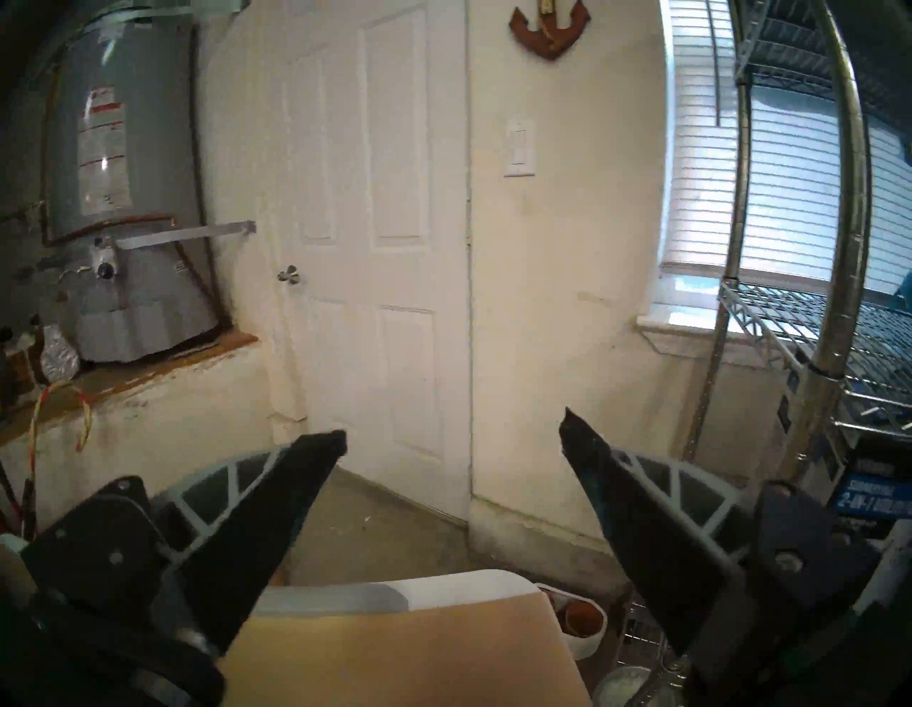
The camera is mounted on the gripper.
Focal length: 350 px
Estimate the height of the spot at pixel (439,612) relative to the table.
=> It's 0.0 centimetres up.
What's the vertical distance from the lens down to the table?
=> It's 29.0 centimetres up.
